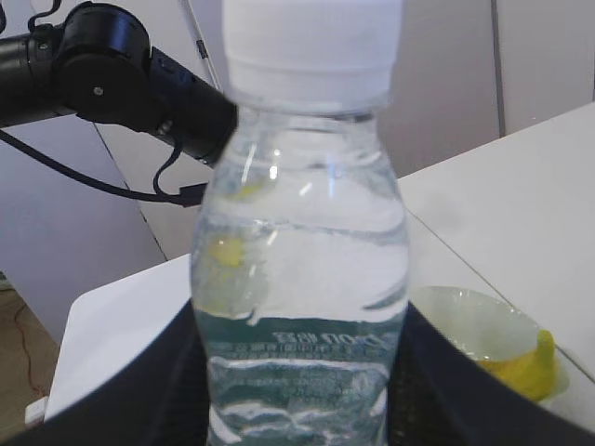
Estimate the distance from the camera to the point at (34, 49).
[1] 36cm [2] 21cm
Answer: [1] 36cm
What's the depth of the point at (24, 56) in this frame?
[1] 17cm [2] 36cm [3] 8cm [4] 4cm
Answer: [2] 36cm
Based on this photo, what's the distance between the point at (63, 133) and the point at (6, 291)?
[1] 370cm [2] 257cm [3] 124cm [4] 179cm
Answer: [4] 179cm
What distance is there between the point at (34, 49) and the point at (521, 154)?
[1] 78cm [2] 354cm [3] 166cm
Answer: [1] 78cm
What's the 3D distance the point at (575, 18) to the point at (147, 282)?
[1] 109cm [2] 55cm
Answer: [1] 109cm
